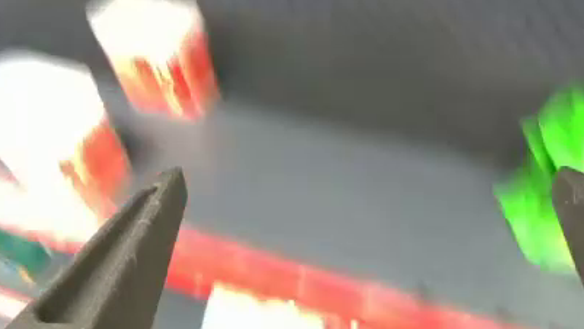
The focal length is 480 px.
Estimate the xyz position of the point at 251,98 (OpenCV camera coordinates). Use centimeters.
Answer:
(-3.9, -6.1, 46.5)

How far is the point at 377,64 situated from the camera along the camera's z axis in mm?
494

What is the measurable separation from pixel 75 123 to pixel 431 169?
26.7cm

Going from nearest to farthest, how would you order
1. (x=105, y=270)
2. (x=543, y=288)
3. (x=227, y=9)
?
1. (x=105, y=270)
2. (x=543, y=288)
3. (x=227, y=9)

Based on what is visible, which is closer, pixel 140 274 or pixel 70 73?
pixel 140 274

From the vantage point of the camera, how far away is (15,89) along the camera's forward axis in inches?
14.68

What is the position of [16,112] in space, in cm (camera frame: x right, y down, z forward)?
(-19.3, -3.5, 36.0)

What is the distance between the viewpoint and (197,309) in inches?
30.43

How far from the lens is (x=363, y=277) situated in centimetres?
32.6

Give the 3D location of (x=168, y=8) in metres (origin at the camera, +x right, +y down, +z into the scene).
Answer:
(-0.111, -0.139, 0.456)

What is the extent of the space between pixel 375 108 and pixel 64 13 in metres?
0.405

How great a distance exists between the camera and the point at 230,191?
0.388 m

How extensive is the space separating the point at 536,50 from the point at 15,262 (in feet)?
2.688

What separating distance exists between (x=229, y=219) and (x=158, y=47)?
0.532 feet

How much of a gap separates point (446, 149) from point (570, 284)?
0.474ft

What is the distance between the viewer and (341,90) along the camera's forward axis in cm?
46.6

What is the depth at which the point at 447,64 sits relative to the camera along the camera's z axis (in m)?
0.489

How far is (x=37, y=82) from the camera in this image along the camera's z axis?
37.5cm

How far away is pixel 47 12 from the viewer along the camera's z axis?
62.2cm

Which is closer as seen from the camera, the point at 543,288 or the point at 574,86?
the point at 543,288

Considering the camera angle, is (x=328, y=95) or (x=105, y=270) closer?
(x=105, y=270)

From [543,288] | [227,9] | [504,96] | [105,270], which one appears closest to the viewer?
[105,270]

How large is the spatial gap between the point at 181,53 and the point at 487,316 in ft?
1.047
